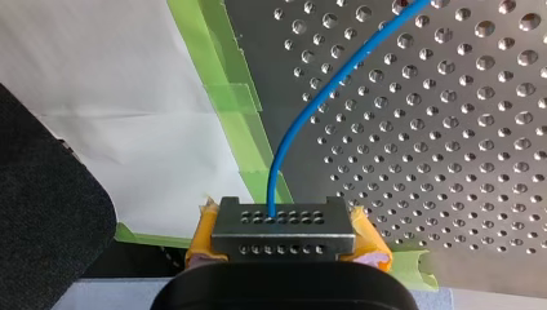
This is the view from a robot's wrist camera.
hey which is further back, the surface at 109,260 or the surface at 145,111
A: the surface at 109,260
B: the surface at 145,111
-> A: the surface at 109,260
Let me check the distance from the surface at 351,133 to the surface at 503,145.
A: 9.7 centimeters
B: 4.6 centimeters
-> A: 9.7 centimeters
Along the viewing direction, how far away is the surface at 351,133?
A: 28.3 centimeters
B: 41.1 centimeters
-> A: 28.3 centimeters
Could you figure out which of the surface at 106,288 and the surface at 505,165 is farther away?
A: the surface at 106,288
B: the surface at 505,165
-> A: the surface at 106,288
I'd like the distance from the camera to the surface at 152,134.
A: 56.0 centimeters
B: 37.8 centimeters
C: 25.5 centimeters
D: 17.2 centimeters
-> B: 37.8 centimeters
Looking at this photo, what's the depth of the surface at 503,145?
A: 24.9 centimeters
B: 62.1 centimeters
C: 15.7 centimeters
D: 39.3 centimeters
-> A: 24.9 centimeters
The surface at 109,260 is how far from the surface at 145,111?
A: 90.0 centimeters
B: 149.2 centimeters
C: 54.3 centimeters
-> C: 54.3 centimeters
